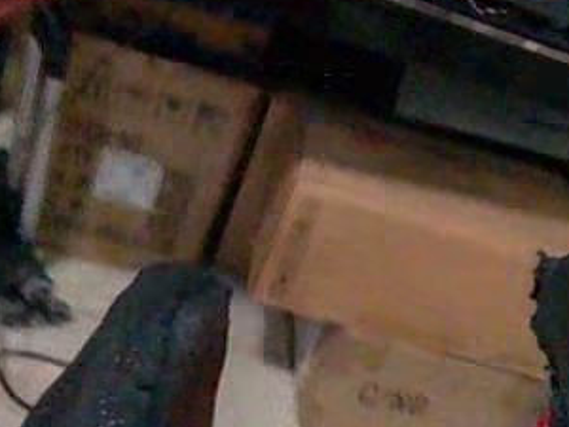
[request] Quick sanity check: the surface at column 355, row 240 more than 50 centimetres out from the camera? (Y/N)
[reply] Y
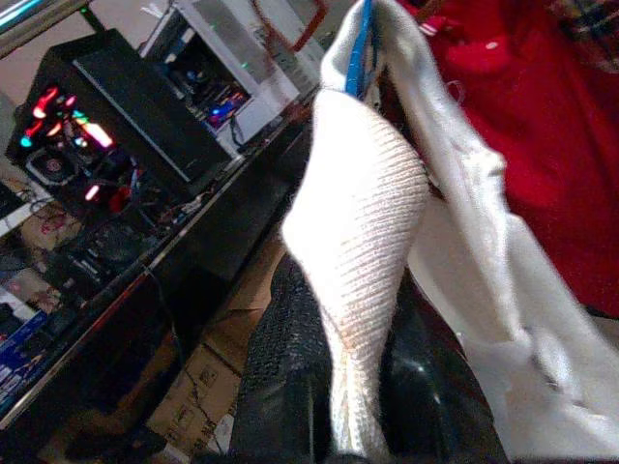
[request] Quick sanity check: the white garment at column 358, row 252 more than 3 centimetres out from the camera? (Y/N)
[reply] Y
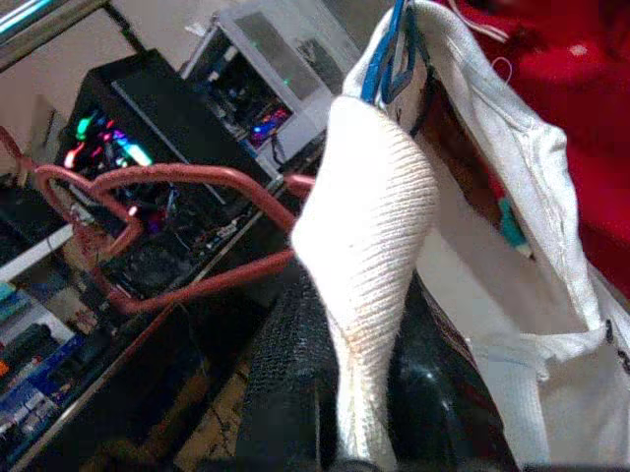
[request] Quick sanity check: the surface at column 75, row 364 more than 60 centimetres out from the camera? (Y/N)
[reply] Y
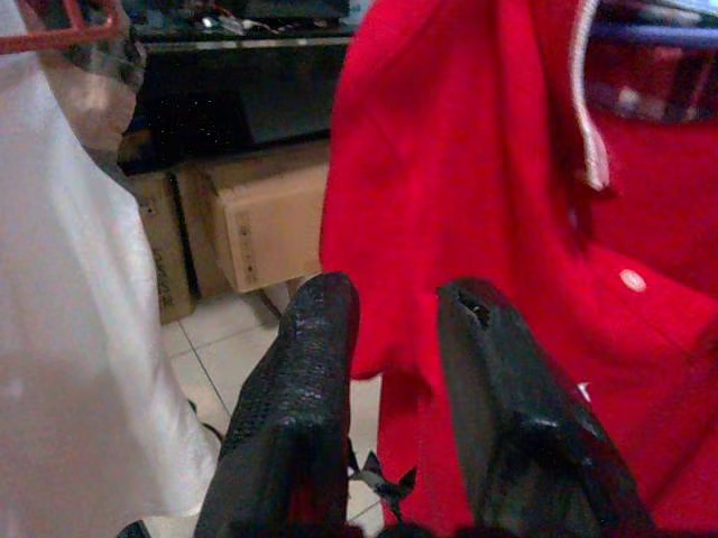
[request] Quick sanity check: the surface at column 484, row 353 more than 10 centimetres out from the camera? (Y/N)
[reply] N
